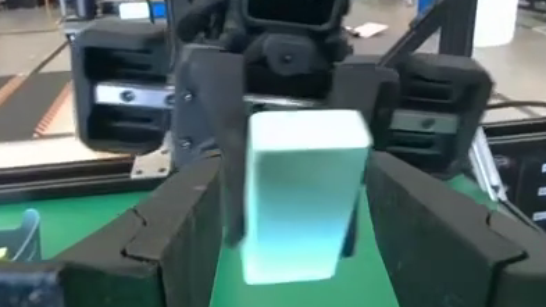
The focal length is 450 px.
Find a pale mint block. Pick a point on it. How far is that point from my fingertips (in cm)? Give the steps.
Where the fingertips would meet: at (298, 170), depth ≈ 11.0 cm
Pale mint block: at (310, 145), depth ≈ 11.0 cm
Forward = object depth − fingertip depth = 11.0 − 11.0 = 0.0 cm
Right of the fingertips ≈ 0.3 cm
Down from the fingertips ≈ -0.6 cm
Distance = √(forward² + right² + down²) = √(0.0² + 0.3² + (-0.6)²) = 0.7 cm
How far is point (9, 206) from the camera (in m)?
0.566
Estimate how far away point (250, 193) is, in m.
0.117
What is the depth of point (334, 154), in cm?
11.1
